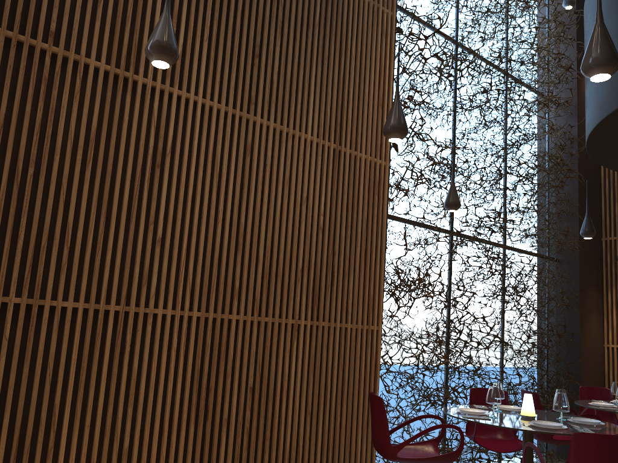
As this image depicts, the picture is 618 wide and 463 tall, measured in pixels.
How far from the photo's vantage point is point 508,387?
26.8 feet

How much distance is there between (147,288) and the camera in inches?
175

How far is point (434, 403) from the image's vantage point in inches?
270

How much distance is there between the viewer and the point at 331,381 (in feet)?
18.3

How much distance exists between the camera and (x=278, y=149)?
5.39 m

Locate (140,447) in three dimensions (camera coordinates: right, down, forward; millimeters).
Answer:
(-1349, 1621, 4295)

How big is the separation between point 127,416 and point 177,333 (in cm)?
75

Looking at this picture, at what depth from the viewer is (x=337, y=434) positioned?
5.50 m

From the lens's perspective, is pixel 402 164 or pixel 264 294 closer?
pixel 264 294

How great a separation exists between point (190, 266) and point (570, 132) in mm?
7954

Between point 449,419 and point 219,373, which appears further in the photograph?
point 449,419

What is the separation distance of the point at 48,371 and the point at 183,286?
4.05 ft

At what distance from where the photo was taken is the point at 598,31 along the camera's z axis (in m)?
2.94

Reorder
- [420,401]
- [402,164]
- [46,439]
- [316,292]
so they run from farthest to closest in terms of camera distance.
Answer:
[402,164], [420,401], [316,292], [46,439]

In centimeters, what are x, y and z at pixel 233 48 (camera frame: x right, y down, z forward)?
(-73, -190, 515)

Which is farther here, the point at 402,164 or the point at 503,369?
the point at 503,369

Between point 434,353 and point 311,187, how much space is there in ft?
8.91

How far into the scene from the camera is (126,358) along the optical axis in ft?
13.9

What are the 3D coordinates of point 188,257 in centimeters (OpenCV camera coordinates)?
(-105, 10, 469)

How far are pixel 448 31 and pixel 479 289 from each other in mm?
3914

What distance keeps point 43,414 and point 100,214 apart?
1.54 meters

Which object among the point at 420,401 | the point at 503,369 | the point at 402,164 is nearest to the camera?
the point at 420,401

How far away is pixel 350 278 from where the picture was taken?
5.80 metres
